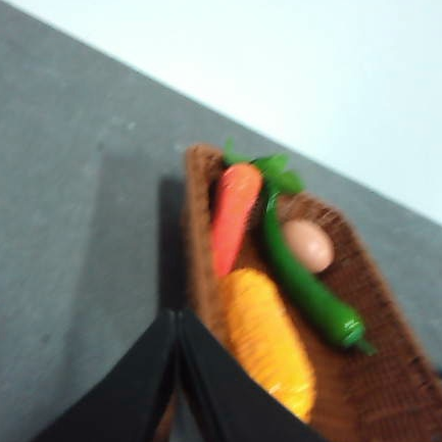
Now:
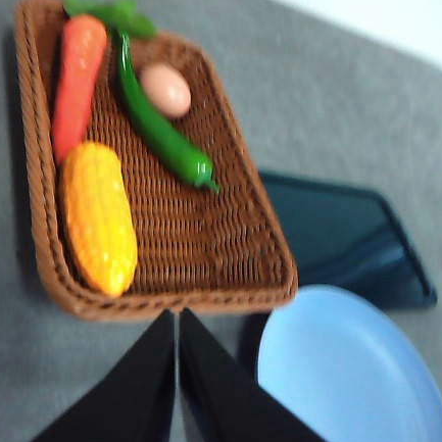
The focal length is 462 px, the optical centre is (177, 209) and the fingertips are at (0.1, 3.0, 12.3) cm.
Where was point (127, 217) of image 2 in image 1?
[294, 345]
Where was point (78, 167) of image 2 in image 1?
[238, 288]
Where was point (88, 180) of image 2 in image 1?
[252, 300]
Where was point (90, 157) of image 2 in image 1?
[250, 281]
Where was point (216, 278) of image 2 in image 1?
out of view
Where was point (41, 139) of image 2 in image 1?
[206, 253]
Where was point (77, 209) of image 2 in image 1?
[243, 325]
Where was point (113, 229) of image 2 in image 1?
[288, 351]
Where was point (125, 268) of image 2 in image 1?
[301, 399]
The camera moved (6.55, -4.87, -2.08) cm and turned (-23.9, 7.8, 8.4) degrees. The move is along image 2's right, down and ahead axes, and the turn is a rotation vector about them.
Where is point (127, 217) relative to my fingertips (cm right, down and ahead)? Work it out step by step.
Same point in image 1: (294, 345)
Lens distortion: small
With the camera's turn undone = (294, 345) rotated by (23.9, -7.8, -8.4) degrees = (230, 135)
Disparity in x = 230 − 127 = 103 px
Pixels from centre = 230 − 177 = 53 px
Depth = (focal length × move right − pixels from centre × move ahead) / disparity = (462 × 6.55 − 53 × (-2.08)) / 103 = (3026.1 − (-110.24)) / 103 = 3136.34 / 103 = 30.4 cm
Right of the camera = (x − centre x) × depth / focal length = (127 − 177) × 30.4 / 462 = -3.3 cm
Down from the camera = (y − centre y) × depth / focal length = (217 − 209) × 30.4 / 462 = 0.5 cm
From the fingertips = (right, down, depth) − fingertips = (-3.3, 0.5, 30.4) − (0.1, 3.0, 12.3) = (-3.4, -2.5, 18.1) cm
Would the fingertips close on that exact spot? no
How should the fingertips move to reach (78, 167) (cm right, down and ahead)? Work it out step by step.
Same point in image 1: (238, 288)
Lens distortion: small
With the camera's turn undone = (238, 288) rotated by (23.9, -7.8, -8.4) degrees = (171, 87)
Disparity in x = 171 − 78 = 93 px
Pixels from centre = 171 − 177 = -6 px
Depth = (focal length × move right − pixels from centre × move ahead) / disparity = (462 × 6.55 − (-6) × (-2.08)) / 93 = (3026.1 − 12.48) / 93 = 3013.62 / 93 = 32.4 cm
Right of the camera = (x − centre x) × depth / focal length = (78 − 177) × 32.4 / 462 = -6.9 cm
Down from the camera = (y − centre y) × depth / focal length = (167 − 209) × 32.4 / 462 = -2.9 cm
From the fingertips = (right, down, depth) − fingertips = (-6.9, -2.9, 32.4) − (0.1, 3.0, 12.3) = (-7.0, -5.9, 20.1) cm
Would the fingertips close on that exact spot? no
